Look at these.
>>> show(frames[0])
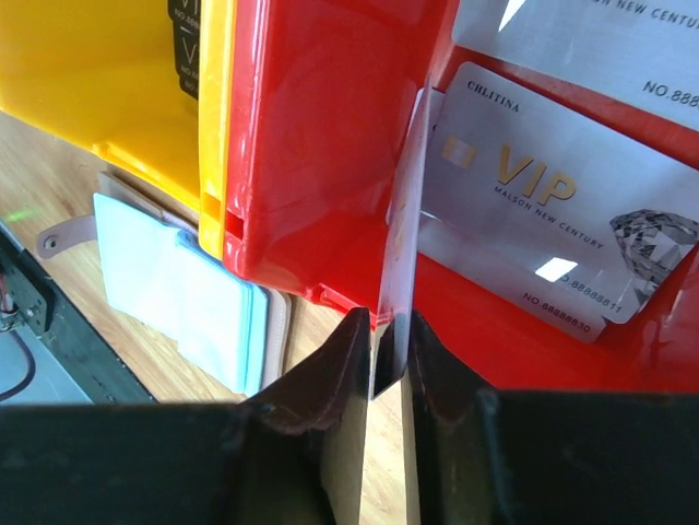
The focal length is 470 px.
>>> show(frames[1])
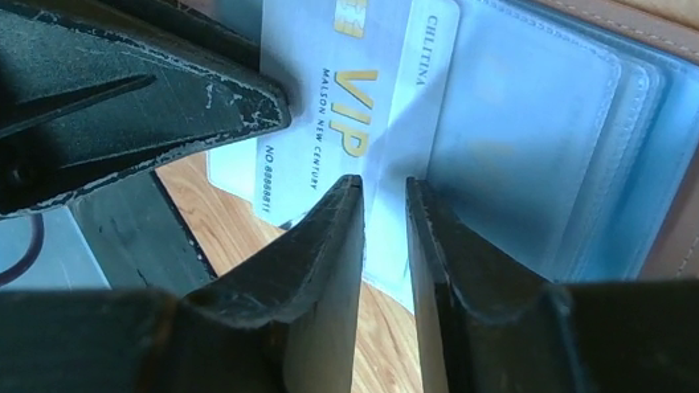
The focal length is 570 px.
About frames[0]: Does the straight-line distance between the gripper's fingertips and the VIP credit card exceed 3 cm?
Yes.
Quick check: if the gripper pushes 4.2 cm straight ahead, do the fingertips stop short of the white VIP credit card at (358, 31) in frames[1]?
No.
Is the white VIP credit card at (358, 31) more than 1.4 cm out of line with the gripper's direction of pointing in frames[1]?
Yes.
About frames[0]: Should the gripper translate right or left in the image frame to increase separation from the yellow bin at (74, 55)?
Right.
